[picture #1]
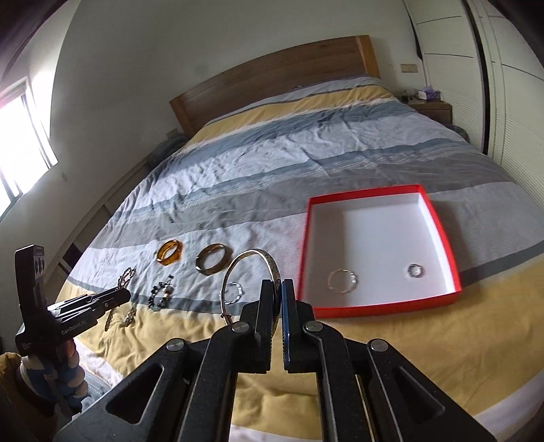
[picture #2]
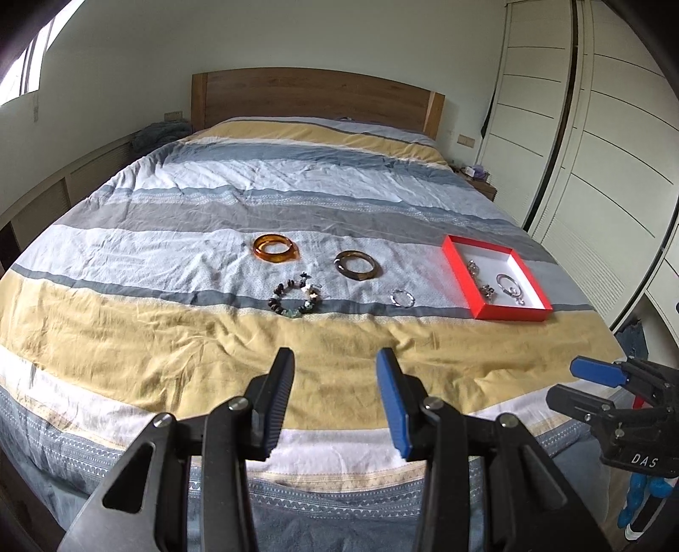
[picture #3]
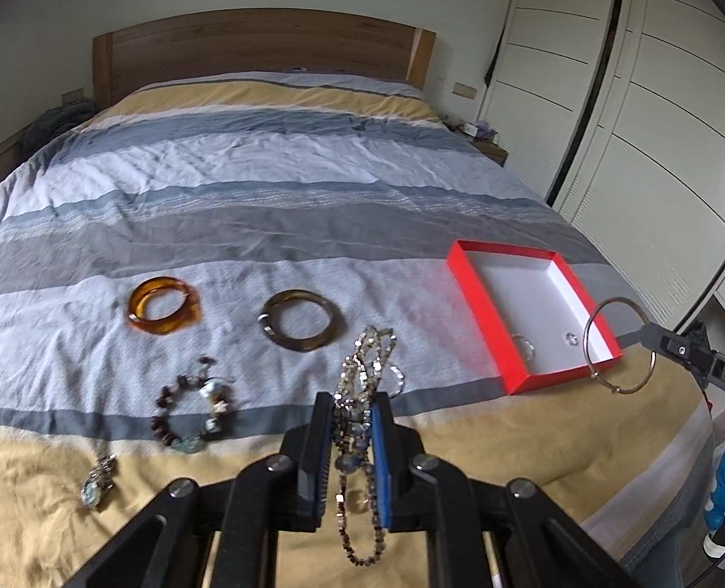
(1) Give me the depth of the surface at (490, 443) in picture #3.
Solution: Approximately 9.7 inches
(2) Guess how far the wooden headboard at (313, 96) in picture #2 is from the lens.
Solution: Approximately 57.1 inches
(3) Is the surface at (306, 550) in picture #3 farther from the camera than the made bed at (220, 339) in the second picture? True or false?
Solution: False
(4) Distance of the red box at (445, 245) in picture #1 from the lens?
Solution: Approximately 8.3 inches
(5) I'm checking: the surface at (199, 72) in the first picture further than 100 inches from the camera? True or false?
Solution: False
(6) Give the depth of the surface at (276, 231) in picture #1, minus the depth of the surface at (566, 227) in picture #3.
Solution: -10.8 inches
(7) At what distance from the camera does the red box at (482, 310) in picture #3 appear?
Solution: Approximately 13.5 inches
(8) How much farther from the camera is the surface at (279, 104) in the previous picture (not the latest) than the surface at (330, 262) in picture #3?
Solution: 42.5 inches
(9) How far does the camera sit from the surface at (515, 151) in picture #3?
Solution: Approximately 62.9 inches
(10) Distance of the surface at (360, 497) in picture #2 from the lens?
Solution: Approximately 7.1 inches
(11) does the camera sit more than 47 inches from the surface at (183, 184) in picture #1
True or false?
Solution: False
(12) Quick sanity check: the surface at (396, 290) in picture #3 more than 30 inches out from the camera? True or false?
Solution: False
